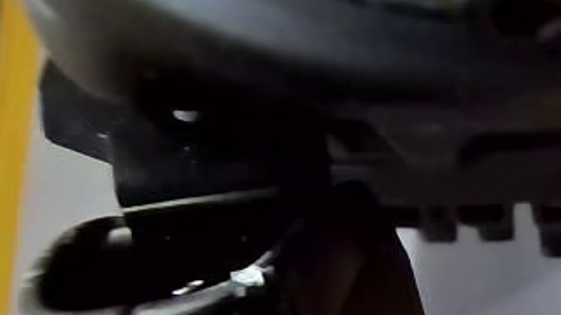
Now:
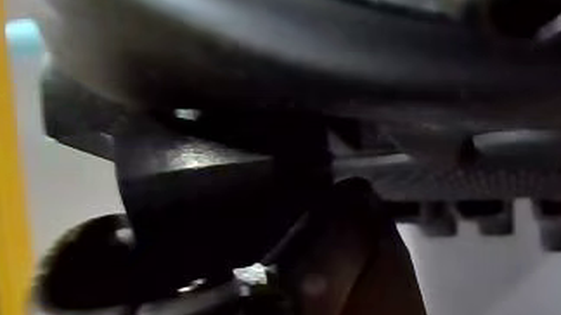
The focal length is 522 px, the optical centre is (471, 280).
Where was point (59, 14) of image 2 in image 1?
on the gripper
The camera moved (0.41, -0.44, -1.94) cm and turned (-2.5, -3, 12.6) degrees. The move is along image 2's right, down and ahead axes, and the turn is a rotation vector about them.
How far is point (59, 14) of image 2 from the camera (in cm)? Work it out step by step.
In image 1: it moves with the camera, so can't triangulate
Estimated depth ~ 5.7 cm
